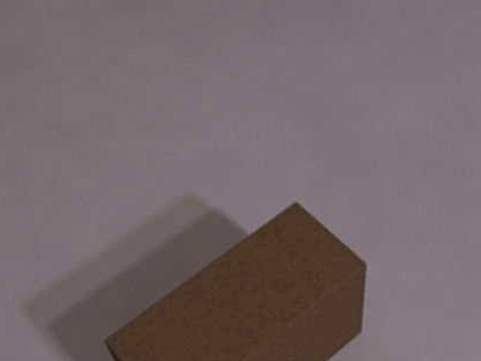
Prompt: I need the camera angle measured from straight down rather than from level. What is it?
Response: 39°

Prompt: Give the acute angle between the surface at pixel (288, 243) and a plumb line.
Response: 90°

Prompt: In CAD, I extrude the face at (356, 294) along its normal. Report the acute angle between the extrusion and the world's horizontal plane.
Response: 0°

